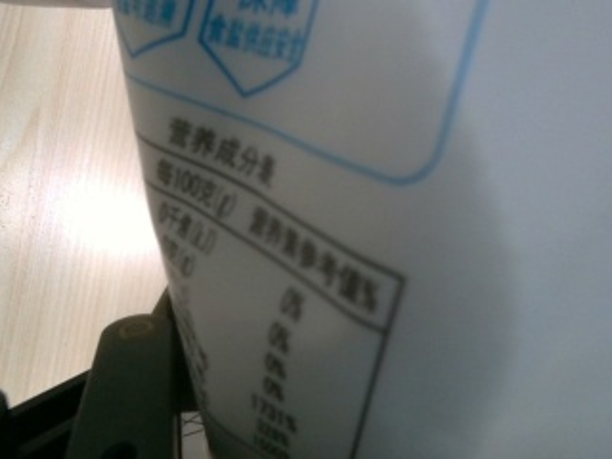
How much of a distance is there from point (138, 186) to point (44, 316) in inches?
4.96

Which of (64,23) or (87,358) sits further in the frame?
(87,358)

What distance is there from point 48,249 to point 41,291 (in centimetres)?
2.1

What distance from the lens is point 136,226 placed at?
11.98 inches

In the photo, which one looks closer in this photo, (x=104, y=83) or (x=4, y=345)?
(x=4, y=345)

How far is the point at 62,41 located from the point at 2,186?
0.080m

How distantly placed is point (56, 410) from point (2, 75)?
0.148 m

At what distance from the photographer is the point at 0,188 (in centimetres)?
16.2

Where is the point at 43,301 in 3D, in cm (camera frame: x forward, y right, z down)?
(19.6, -13.0, 3.5)

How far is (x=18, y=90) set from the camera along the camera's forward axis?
0.548 feet

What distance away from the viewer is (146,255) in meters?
0.326

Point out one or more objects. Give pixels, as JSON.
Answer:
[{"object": "bag", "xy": [412, 220]}]

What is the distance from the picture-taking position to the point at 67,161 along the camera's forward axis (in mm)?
208

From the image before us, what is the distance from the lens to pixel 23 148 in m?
0.173

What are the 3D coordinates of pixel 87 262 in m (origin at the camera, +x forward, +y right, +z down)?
(0.236, -0.129, 0.020)

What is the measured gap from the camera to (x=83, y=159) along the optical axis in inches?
8.71

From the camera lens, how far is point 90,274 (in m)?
0.242

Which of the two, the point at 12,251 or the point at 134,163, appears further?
the point at 134,163
